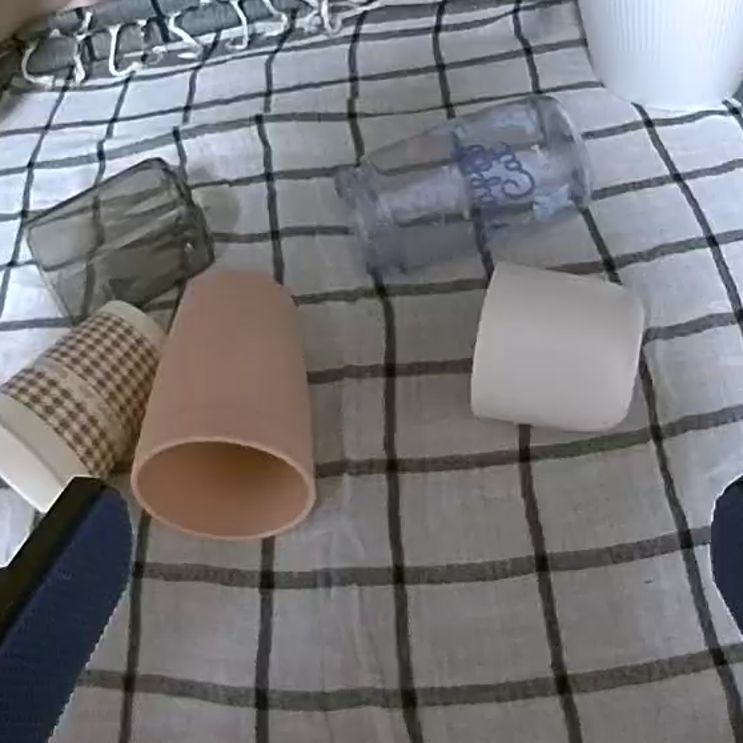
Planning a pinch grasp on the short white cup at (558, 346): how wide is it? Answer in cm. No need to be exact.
7 cm
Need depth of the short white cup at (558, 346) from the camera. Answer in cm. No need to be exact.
32 cm
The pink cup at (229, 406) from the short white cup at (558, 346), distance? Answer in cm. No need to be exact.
13 cm
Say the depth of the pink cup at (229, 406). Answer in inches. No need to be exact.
12 in
